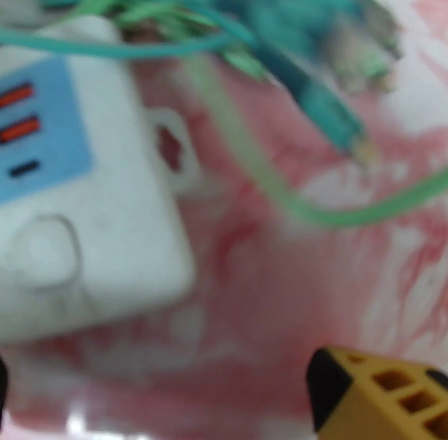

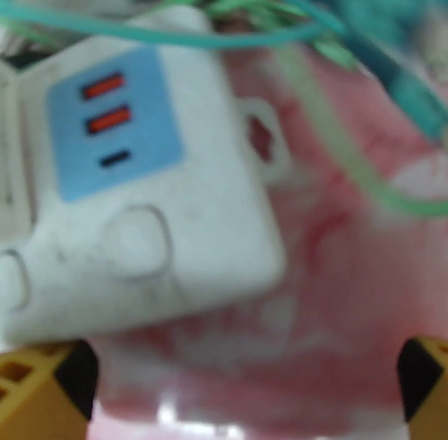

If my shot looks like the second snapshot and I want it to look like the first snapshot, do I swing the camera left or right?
right
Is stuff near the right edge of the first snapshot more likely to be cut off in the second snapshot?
yes
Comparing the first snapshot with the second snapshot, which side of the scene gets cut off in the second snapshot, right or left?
right
